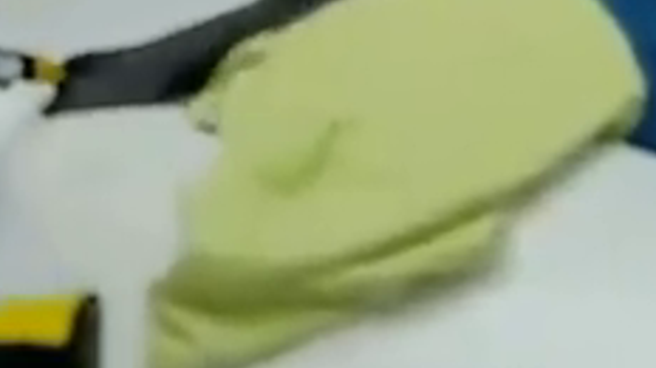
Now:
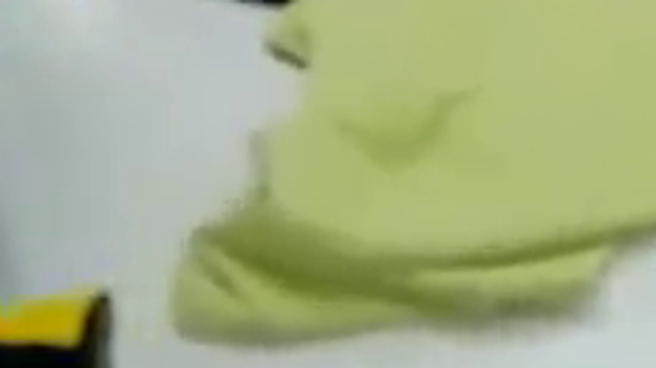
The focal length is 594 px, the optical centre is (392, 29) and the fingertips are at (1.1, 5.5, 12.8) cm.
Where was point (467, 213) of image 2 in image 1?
[365, 215]
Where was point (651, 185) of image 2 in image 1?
[528, 144]
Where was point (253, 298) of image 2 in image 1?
[203, 339]
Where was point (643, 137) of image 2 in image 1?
[518, 106]
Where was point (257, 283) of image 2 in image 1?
[203, 323]
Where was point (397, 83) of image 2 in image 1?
[296, 124]
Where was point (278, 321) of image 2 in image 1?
[227, 352]
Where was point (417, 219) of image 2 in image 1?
[323, 232]
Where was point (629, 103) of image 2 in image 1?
[502, 80]
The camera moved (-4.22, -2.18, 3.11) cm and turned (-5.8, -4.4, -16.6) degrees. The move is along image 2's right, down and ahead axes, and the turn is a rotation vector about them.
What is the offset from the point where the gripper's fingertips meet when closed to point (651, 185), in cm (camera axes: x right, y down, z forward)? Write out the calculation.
Match in image 1: (528, 144)
Lens distortion: too large to triangulate
Depth ≈ 23.3 cm
Right of the camera ≈ 11.2 cm
Down from the camera ≈ 6.7 cm
Offset = (right, down, depth) − fingertips = (11.2, 6.7, 23.3) − (1.1, 5.5, 12.8) = (10.1, 1.2, 10.5) cm
Between the fingers? no
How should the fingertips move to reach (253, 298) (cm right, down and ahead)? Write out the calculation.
Match in image 1: (203, 339)
Lens distortion: too large to triangulate
Depth ≈ 22.2 cm
Right of the camera ≈ -5.7 cm
Down from the camera ≈ 11.0 cm
Offset = (right, down, depth) − fingertips = (-5.7, 11.0, 22.2) − (1.1, 5.5, 12.8) = (-6.8, 5.5, 9.4) cm
Between the fingers? no
